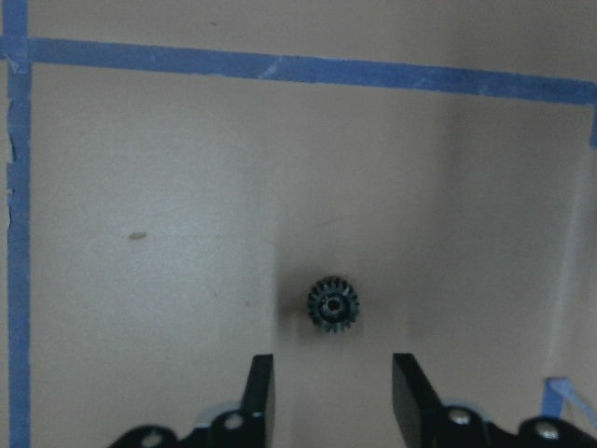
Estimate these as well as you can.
From where this photo was taken, how far away is the point at column 379, row 273 (inches)?

7.4 in

So how far is the point at column 495, row 21 from the point at column 319, row 158 (inches)?

3.5 in

I want to know how far the point at column 384, row 193 is from the point at column 379, row 273. I need it in inches.

1.4 in

What depth would a depth sensor at the camera report for the point at column 149, row 205 (inches)?

7.3 in

